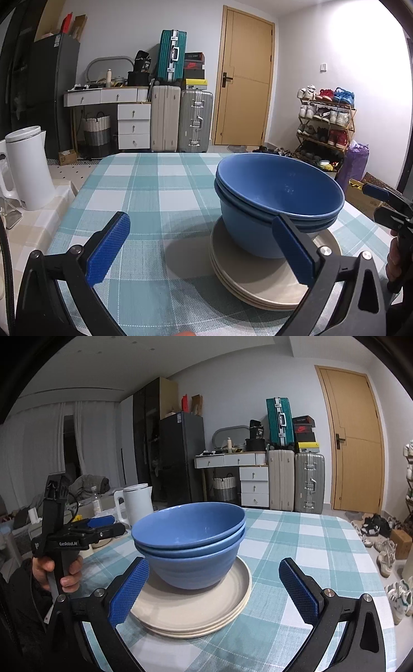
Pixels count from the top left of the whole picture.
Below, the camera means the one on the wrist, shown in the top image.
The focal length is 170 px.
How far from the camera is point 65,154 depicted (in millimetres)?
1582

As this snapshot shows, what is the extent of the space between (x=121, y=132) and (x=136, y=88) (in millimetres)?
588

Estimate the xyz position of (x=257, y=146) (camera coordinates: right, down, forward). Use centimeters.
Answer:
(103.5, -42.8, 333.0)

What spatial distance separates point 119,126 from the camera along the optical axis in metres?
1.887

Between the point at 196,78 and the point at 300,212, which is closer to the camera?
the point at 300,212

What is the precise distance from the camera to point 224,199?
0.204 m

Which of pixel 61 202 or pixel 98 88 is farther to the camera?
pixel 98 88

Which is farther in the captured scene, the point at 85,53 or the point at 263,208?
the point at 85,53

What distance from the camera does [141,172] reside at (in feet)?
1.730

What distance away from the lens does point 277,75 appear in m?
2.730

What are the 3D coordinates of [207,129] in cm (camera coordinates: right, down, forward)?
(1.4, -51.5, 223.5)

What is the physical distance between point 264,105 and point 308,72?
1.137 metres

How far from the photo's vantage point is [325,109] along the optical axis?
5.480 feet

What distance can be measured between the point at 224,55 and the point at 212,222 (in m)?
2.863

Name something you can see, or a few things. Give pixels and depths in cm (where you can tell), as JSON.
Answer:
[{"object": "table", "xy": [150, 190], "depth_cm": 43.8}, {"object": "shoe rack", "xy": [327, 120], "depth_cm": 158.0}, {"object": "white kettle", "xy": [27, 167]}]

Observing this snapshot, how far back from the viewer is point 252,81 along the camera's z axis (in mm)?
2743

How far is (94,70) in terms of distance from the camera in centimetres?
179.2

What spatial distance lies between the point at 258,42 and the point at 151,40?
194.2 cm
